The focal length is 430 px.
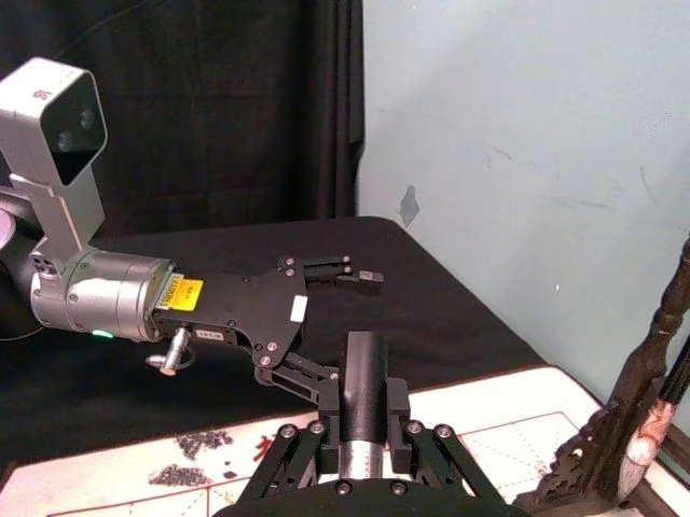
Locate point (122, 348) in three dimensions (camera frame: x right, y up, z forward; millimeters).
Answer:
(-224, -92, 430)

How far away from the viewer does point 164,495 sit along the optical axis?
0.969 ft

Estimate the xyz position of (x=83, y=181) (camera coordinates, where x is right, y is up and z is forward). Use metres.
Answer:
(-0.134, 0.040, 0.218)

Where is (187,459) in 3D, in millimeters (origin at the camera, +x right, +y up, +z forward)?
(-119, -153, 322)

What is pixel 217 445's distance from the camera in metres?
0.333

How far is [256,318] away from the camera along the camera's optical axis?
0.272 meters

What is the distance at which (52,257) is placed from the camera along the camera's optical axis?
0.803 ft

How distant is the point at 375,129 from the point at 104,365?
1.891 ft

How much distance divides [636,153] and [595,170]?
0.037 metres

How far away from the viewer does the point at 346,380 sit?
0.501 ft

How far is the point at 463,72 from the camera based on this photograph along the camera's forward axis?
515 mm

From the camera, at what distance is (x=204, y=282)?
286 millimetres

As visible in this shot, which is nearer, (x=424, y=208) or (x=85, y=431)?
(x=85, y=431)

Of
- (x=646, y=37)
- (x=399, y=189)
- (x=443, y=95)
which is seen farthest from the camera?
(x=399, y=189)

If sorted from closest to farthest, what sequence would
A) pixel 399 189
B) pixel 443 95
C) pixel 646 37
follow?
pixel 646 37 → pixel 443 95 → pixel 399 189

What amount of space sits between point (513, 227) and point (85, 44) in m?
0.670

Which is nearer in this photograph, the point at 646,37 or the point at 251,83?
the point at 646,37

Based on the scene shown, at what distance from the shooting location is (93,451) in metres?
0.324

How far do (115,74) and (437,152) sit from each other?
20.50 inches

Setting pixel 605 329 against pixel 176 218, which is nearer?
pixel 605 329

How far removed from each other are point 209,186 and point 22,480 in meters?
0.587

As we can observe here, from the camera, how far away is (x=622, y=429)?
0.238 m

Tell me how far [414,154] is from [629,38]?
35.0 cm
